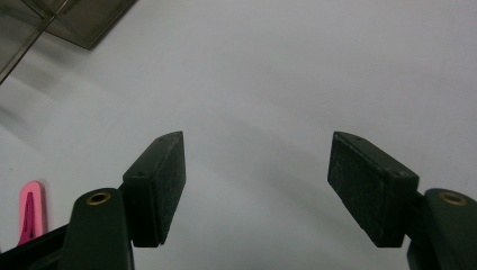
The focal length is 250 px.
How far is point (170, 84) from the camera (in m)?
0.187
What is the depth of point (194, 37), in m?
0.204
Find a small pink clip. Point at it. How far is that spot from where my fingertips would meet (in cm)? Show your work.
Where the fingertips would meet: at (257, 149), depth ≈ 11.2 cm
Small pink clip: at (32, 194), depth ≈ 16.2 cm
Ahead = object depth - fingertip depth = 16.2 - 11.2 = 5.0 cm
Right of the fingertips ≈ -14.6 cm
Down from the fingertips ≈ 3.3 cm
Straight-line distance = sqrt(ahead^2 + right^2 + down^2) = sqrt(5.0^2 + (-14.6)^2 + 3.3^2) = 15.8 cm
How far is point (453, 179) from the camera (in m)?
0.131
